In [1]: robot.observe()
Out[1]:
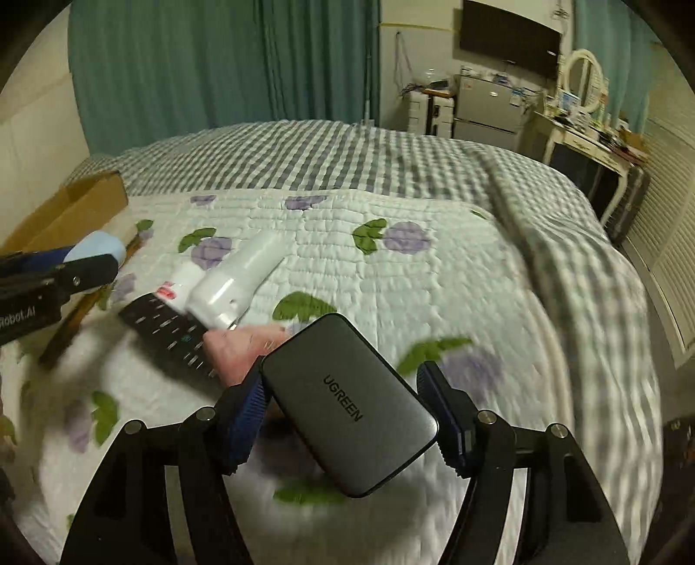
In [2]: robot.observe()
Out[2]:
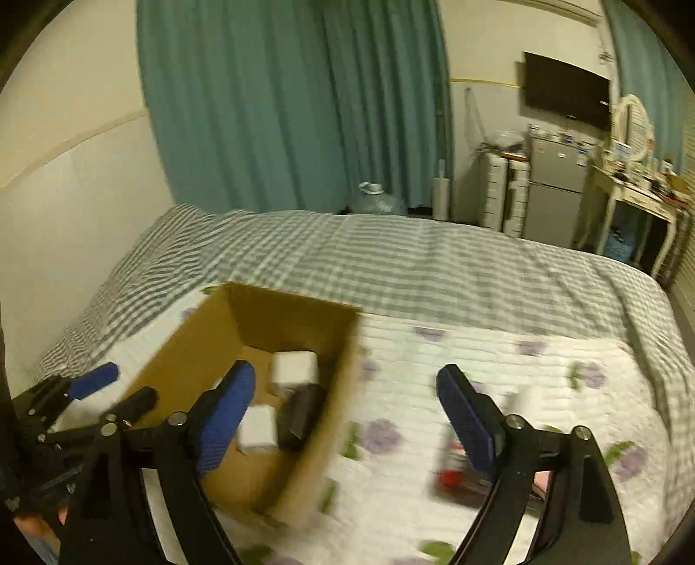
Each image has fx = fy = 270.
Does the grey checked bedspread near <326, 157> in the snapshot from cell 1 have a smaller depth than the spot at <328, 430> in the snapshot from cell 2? No
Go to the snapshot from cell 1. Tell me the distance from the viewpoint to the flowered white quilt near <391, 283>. 8.3in
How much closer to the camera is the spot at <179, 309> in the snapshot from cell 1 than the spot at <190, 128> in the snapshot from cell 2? 26.4in
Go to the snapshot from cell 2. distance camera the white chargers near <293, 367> 12.1in
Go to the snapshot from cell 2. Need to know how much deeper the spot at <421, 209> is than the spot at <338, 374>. 77.5in
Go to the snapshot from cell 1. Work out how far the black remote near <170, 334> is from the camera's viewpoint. 5.8in
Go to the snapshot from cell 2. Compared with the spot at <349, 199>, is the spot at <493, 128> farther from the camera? No
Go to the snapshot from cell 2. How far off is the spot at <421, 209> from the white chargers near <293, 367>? 84.6in
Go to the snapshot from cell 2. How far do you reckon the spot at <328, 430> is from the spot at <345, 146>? 88.4in
